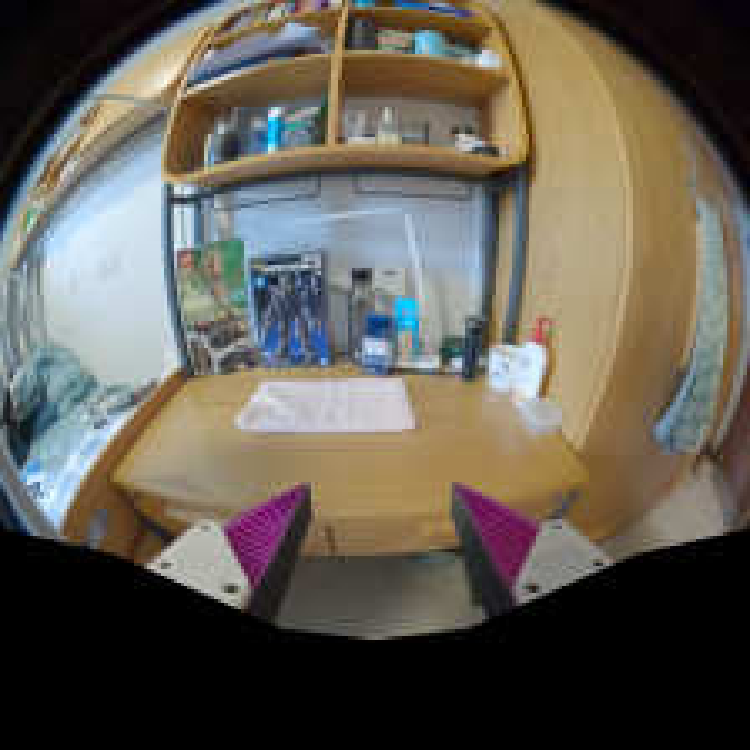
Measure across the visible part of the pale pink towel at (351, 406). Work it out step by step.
Actual size ≈ 35.1 cm
Opposite edges: (246, 406), (410, 406)
Size in the image = 410 − 246 = 164 px
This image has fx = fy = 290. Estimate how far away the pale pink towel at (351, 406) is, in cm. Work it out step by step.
Distance from the camera = focal length × actual size / size in the image = 290 × 35.1 / 164 = 62.1 cm
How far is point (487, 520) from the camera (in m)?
0.109
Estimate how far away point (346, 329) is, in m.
0.910
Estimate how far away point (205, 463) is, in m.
0.444
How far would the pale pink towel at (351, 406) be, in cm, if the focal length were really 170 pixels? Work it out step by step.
Distance from the camera = focal length × actual size / size in the image = 170 × 35.1 / 164 = 36.4 cm
